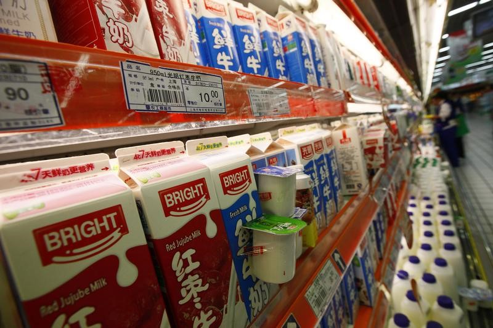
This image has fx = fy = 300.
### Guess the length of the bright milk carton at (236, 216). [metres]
About 0.225 m

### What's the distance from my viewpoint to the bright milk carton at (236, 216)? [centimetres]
About 36.5 cm

